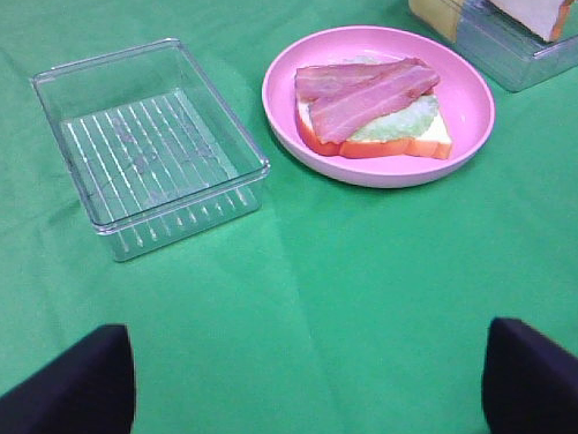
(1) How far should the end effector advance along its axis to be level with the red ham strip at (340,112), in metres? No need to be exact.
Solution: 0.40 m
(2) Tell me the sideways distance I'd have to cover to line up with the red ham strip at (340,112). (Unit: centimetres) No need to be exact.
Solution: Right: 4 cm
